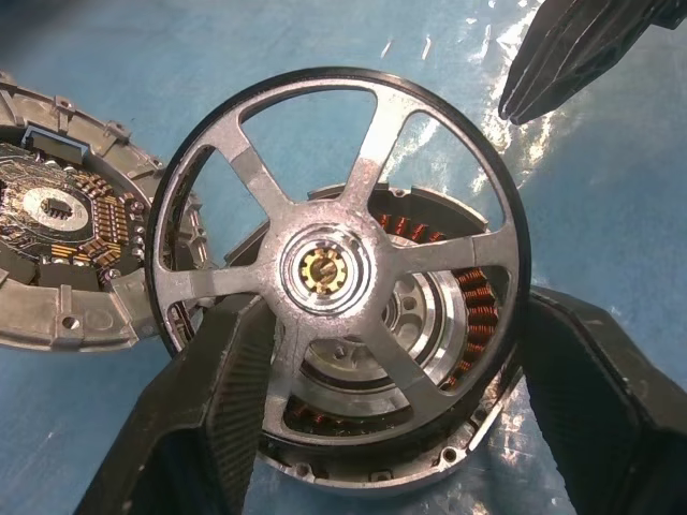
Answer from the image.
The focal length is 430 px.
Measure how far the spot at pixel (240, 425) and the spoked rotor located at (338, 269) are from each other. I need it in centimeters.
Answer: around 3.7 centimeters
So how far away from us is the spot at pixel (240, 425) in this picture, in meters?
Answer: around 0.072 meters
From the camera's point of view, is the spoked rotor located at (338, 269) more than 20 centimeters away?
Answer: nope
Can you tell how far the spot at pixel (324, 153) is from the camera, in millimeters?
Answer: around 211 millimeters
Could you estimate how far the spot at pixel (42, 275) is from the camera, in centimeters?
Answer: around 9.3 centimeters
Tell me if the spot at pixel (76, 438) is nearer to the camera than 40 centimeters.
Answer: yep
